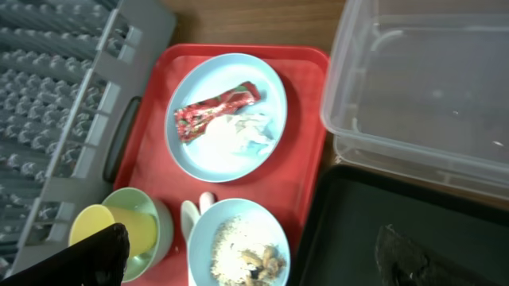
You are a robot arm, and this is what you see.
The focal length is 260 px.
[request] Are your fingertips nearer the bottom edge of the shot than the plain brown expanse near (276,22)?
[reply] yes
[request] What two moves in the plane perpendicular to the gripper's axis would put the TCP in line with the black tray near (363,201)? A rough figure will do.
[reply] 12 centimetres to the right, 11 centimetres down
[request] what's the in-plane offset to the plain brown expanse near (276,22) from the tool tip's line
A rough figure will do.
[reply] 3 centimetres to the right, 7 centimetres up
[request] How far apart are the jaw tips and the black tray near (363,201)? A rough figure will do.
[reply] about 23 centimetres
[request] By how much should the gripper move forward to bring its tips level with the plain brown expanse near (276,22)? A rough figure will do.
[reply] about 34 centimetres
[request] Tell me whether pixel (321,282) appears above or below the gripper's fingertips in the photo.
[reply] below
